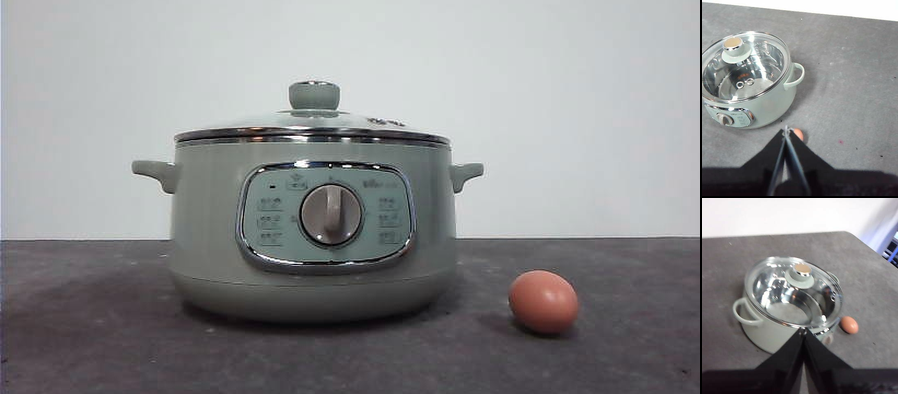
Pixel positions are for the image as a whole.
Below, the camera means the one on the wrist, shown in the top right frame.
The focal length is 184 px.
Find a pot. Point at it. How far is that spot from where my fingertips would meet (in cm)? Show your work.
Where the fingertips would meet: at (787, 132), depth ≈ 13.4 cm
Pot: at (752, 98), depth ≈ 37.9 cm
Forward = object depth - fingertip depth = 37.9 - 13.4 = 24.5 cm
Right of the fingertips ≈ -7.3 cm
Down from the fingertips ≈ -2.3 cm
Straight-line distance = √(forward² + right² + down²) = √(24.5² + (-7.3)² + (-2.3)²) = 25.7 cm
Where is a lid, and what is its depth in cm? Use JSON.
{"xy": [742, 65], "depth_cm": 51.8}
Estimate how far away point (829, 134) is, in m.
0.450
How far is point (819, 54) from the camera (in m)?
0.621
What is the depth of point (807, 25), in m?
0.726
